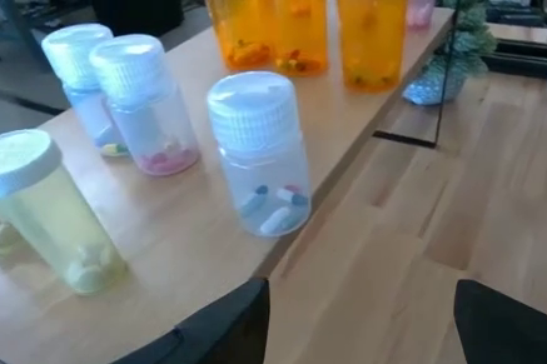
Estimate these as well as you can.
The overall length of one of the crowded bottles works out to 2.7 inches.
The crowded bottles appear at a camera distance of 5.9 inches.
The real-world width of one of the crowded bottles is close to 1.3 inches.
